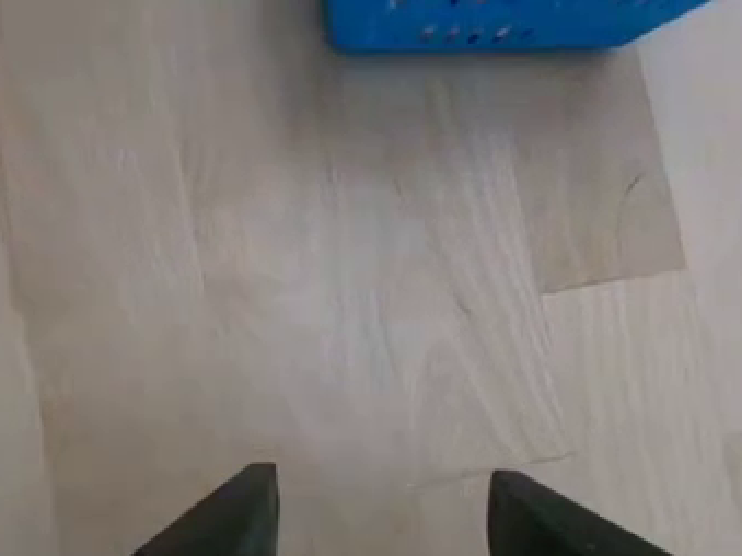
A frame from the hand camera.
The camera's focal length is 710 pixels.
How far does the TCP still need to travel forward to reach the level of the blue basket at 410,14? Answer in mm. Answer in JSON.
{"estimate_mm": 96}
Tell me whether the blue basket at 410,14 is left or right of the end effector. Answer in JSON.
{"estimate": "right"}
